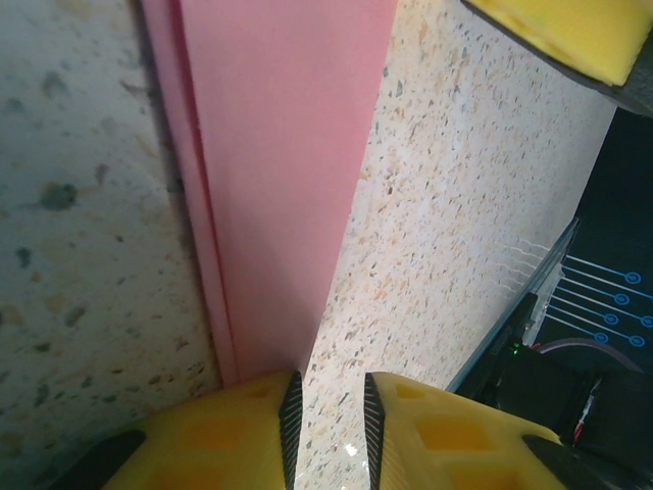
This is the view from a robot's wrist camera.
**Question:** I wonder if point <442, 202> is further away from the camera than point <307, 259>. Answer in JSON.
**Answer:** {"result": true}

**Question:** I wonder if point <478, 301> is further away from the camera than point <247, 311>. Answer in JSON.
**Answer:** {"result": true}

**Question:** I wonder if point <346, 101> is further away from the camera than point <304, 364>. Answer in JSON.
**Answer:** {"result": false}

